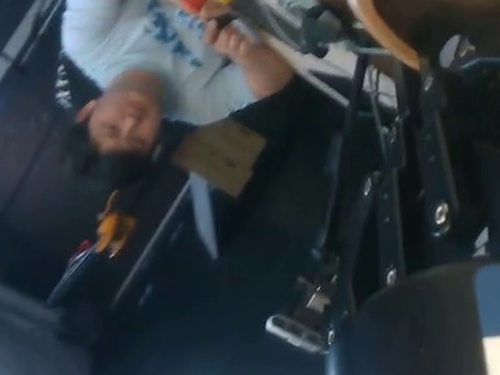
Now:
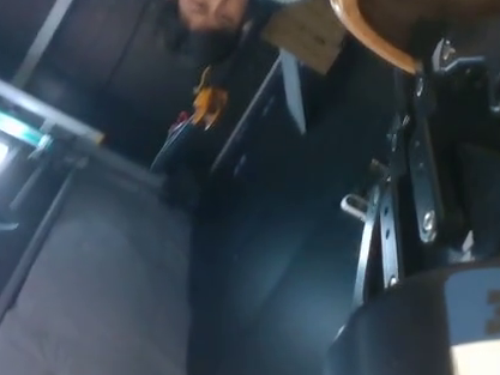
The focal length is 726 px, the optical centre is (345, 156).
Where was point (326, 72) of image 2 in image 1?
[237, 195]
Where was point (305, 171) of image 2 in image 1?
[217, 298]
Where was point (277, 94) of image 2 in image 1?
[186, 219]
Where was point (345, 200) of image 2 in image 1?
[271, 321]
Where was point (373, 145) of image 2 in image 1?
[294, 266]
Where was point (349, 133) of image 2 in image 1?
[263, 256]
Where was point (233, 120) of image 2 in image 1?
[138, 248]
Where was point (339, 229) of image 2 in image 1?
[255, 358]
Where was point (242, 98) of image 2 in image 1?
[149, 225]
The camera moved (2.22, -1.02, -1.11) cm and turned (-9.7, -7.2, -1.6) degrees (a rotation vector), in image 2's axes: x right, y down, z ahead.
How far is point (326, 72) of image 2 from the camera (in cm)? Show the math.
In image 1: (237, 195)
Lens distortion: small
Corrected for the turn = (237, 195) rotated by (9.7, 7.2, 1.6) degrees = (330, 70)
Shift in x = 330 − 326 = 4 px, too small to triangulate
Depth ≈ 359.1 cm
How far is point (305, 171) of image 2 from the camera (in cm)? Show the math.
In image 1: (217, 298)
Lens distortion: small
Corrected for the turn = (217, 298) rotated by (9.7, 7.2, 1.6) degrees = (309, 170)
Shift in x = 309 − 305 = 4 px, too small to triangulate
Depth ≈ 335.3 cm
